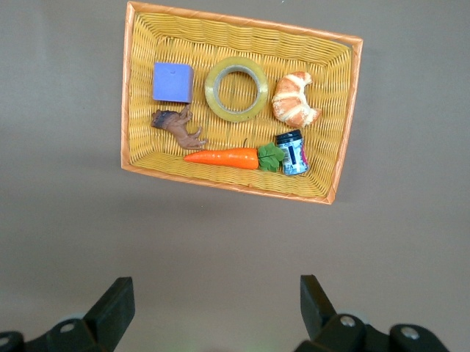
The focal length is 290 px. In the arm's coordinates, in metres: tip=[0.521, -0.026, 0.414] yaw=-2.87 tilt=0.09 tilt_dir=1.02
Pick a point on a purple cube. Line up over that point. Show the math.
Purple cube: pixel (173, 78)
Going straight down, the gripper lands at: (243, 171)
Gap right in the picture ≈ -0.116 m
Gap up in the picture ≈ 0.167 m
Picture right, in the arm's axes = (cos(yaw), sin(yaw)) = (cos(-2.87), sin(-2.87)) = (-0.963, -0.268)
Picture up, in the arm's axes = (-sin(yaw), cos(yaw)) = (0.268, -0.963)
Move = gap right · picture right + gap up · picture up = -0.116 · (-0.963, -0.268) + 0.167 · (0.268, -0.963) = (0.156, -0.130) m
Target = tip + move = (0.521, -0.026) + (0.156, -0.130) = (0.677, -0.156) m
Distance to move = √(0.156² + (-0.130)²) = 0.203 m
Lined up to begin with (within 0.02 m)? 0.203 ≥ 0.02, so no
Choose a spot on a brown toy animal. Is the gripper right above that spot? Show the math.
Brown toy animal: pixel (173, 121)
Going straight down, the gripper lands at: (243, 171)
Gap right in the picture ≈ -0.129 m
Gap up in the picture ≈ 0.096 m
Picture right, in the arm's axes = (cos(yaw), sin(yaw)) = (cos(-2.87), sin(-2.87)) = (-0.963, -0.268)
Picture up, in the arm's axes = (-sin(yaw), cos(yaw)) = (0.268, -0.963)
Move = gap right · picture right + gap up · picture up = -0.129 · (-0.963, -0.268) + 0.096 · (0.268, -0.963) = (0.150, -0.058) m
Target = tip + move = (0.521, -0.026) + (0.150, -0.058) = (0.671, -0.084) m
Distance to move = √(0.150² + (-0.058)²) = 0.161 m
Lined up (within 0.02 m)? 0.161 ≥ 0.02, so no
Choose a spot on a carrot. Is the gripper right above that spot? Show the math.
Carrot: pixel (242, 158)
Going straight down, the gripper lands at: (243, 171)
Gap right in the picture ≈ -0.001 m
Gap up in the picture ≈ 0.026 m
Picture right, in the arm's axes = (cos(yaw), sin(yaw)) = (cos(-2.87), sin(-2.87)) = (-0.963, -0.268)
Picture up, in the arm's axes = (-sin(yaw), cos(yaw)) = (0.268, -0.963)
Move = gap right · picture right + gap up · picture up = -0.001 · (-0.963, -0.268) + 0.026 · (0.268, -0.963) = (0.008, -0.025) m
Target = tip + move = (0.521, -0.026) + (0.008, -0.025) = (0.529, -0.051) m
Distance to move = √(0.008² + (-0.025)²) = 0.026 m
Lined up (within 0.02 m)? 0.026 ≥ 0.02, so no
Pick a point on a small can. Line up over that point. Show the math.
Small can: pixel (289, 142)
Going straight down, the gripper lands at: (243, 171)
Gap right in the picture ≈ 0.085 m
Gap up in the picture ≈ 0.056 m
Picture right, in the arm's axes = (cos(yaw), sin(yaw)) = (cos(-2.87), sin(-2.87)) = (-0.963, -0.268)
Picture up, in the arm's axes = (-sin(yaw), cos(yaw)) = (0.268, -0.963)
Move = gap right · picture right + gap up · picture up = 0.085 · (-0.963, -0.268) + 0.056 · (0.268, -0.963) = (-0.067, -0.077) m
Target = tip + move = (0.521, -0.026) + (-0.067, -0.077) = (0.454, -0.103) m
Distance to move = √((-0.067)² + (-0.077)²) = 0.102 m
Lined up to begin with (within 0.02 m)? 0.102 ≥ 0.02, so no
